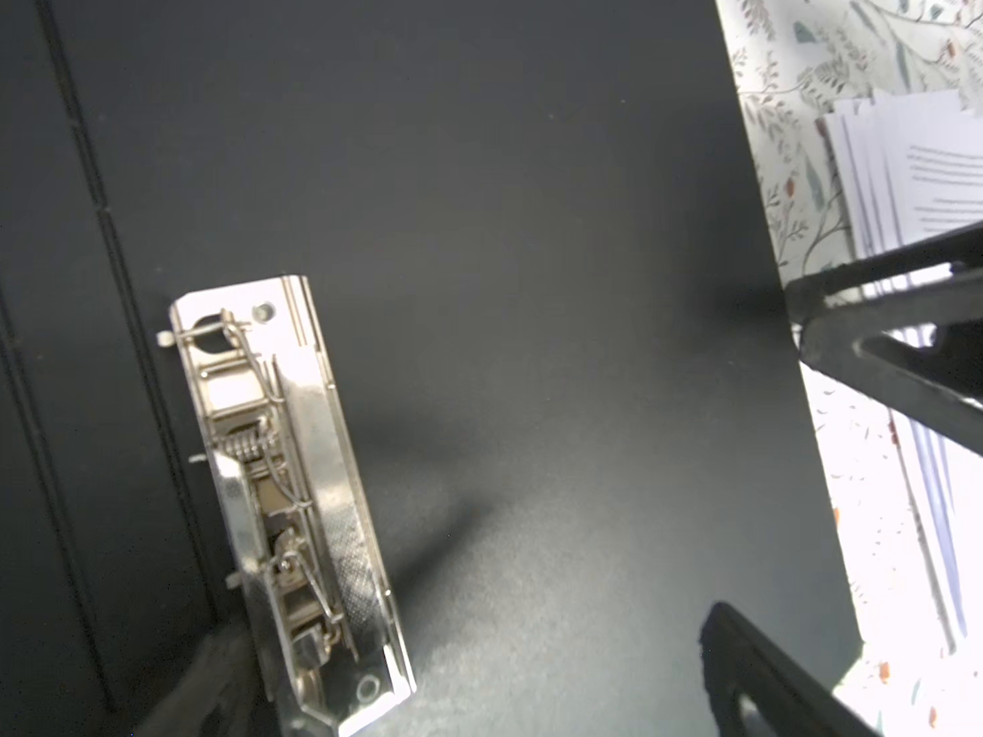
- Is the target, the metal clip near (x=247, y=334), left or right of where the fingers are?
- Left.
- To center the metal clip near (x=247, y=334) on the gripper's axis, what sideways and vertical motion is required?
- Left: 4.9 centimeters; up: 5.2 centimeters.
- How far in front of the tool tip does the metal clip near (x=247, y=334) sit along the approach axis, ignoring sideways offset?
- 2.9 centimeters.
